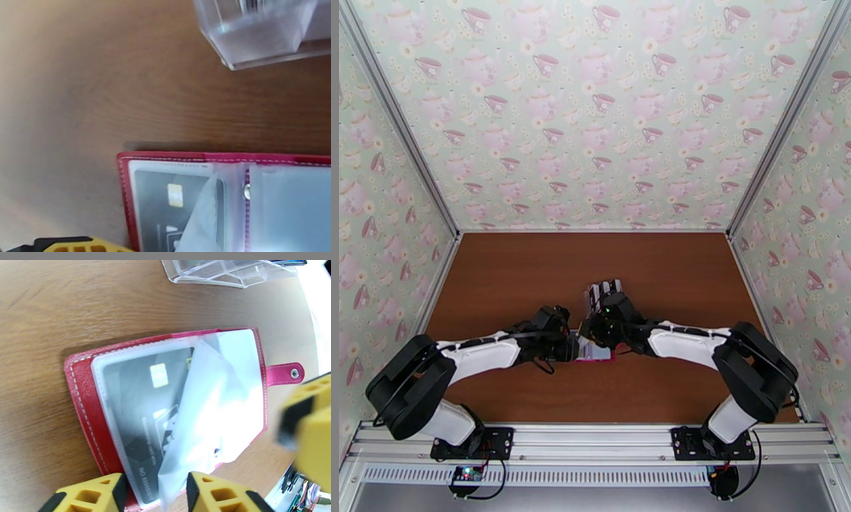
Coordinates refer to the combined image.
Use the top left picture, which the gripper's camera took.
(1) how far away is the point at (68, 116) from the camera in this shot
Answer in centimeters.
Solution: 20.7 cm
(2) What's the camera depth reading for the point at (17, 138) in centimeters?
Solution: 28.2 cm
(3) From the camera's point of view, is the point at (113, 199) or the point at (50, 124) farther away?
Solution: the point at (50, 124)
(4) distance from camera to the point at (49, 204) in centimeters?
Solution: 24.8 cm
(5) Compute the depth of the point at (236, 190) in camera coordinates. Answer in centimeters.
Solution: 12.1 cm
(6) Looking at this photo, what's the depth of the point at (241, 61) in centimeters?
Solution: 11.5 cm
